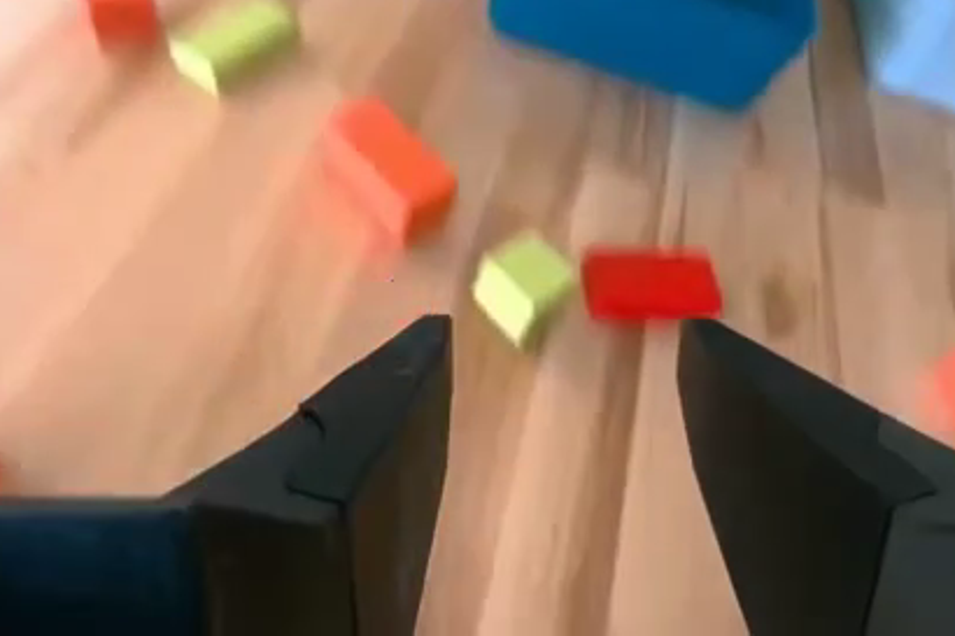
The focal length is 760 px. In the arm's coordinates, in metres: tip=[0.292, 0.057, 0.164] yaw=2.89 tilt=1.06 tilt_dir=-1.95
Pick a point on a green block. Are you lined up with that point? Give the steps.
Green block: pixel (520, 290)
Where the gripper would land if lowered straight down: (420, 632)
Offset right in the image ≈ 0.027 m
Offset up in the image ≈ 0.116 m
Image right, in the arm's axes = (cos(yaw), sin(yaw)) = (cos(2.89), sin(2.89)) = (-0.969, 0.249)
Image up, in the arm's axes = (-sin(yaw), cos(yaw)) = (-0.249, -0.969)
Move = offset right × image right + offset up × image up = 0.027 × (-0.969, 0.249) + 0.116 × (-0.249, -0.969) = (-0.055, -0.106) m
New position = tip + move = (0.292, 0.057) + (-0.055, -0.106) = (0.237, -0.049) m
Length of the move = √((-0.055)² + (-0.106)²) = 0.119 m
Lined up (within 0.02 m)? 0.119 ≥ 0.02, so no
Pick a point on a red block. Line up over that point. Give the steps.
Red block: pixel (648, 283)
Where the gripper would land if lowered straight down: (420, 632)
Offset right in the image ≈ 0.090 m
Offset up in the image ≈ 0.142 m
Image right, in the arm's axes = (cos(yaw), sin(yaw)) = (cos(2.89), sin(2.89)) = (-0.969, 0.249)
Image up, in the arm's axes = (-sin(yaw), cos(yaw)) = (-0.249, -0.969)
Move = offset right × image right + offset up × image up = 0.090 × (-0.969, 0.249) + 0.142 × (-0.249, -0.969) = (-0.123, -0.115) m
New position = tip + move = (0.292, 0.057) + (-0.123, -0.115) = (0.169, -0.058) m
Length of the move = √((-0.123)² + (-0.115)²) = 0.168 m
Already lined up (within 0.02 m)? 0.168 ≥ 0.02, so no
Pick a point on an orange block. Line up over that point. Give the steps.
Orange block: pixel (387, 168)
Where the gripper would land if lowered straight down: (420, 632)
Offset right in the image ≈ -0.031 m
Offset up in the image ≈ 0.170 m
Image right, in the arm's axes = (cos(yaw), sin(yaw)) = (cos(2.89), sin(2.89)) = (-0.969, 0.249)
Image up, in the arm's axes = (-sin(yaw), cos(yaw)) = (-0.249, -0.969)
Move = offset right × image right + offset up × image up = -0.031 × (-0.969, 0.249) + 0.170 × (-0.249, -0.969) = (-0.012, -0.172) m
New position = tip + move = (0.292, 0.057) + (-0.012, -0.172) = (0.280, -0.115) m
Length of the move = √((-0.012)² + (-0.172)²) = 0.172 m
Already lined up (within 0.02 m)? 0.172 ≥ 0.02, so no
